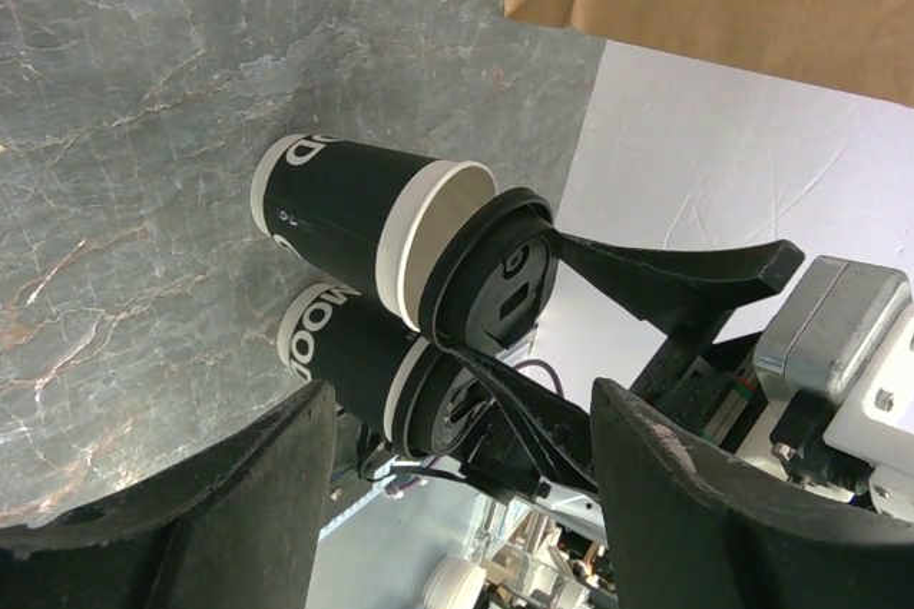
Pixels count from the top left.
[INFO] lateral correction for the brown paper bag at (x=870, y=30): right
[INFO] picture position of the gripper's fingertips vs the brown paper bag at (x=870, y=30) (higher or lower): lower
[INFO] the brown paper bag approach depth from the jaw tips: 0.290 metres
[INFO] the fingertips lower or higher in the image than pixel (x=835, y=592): higher
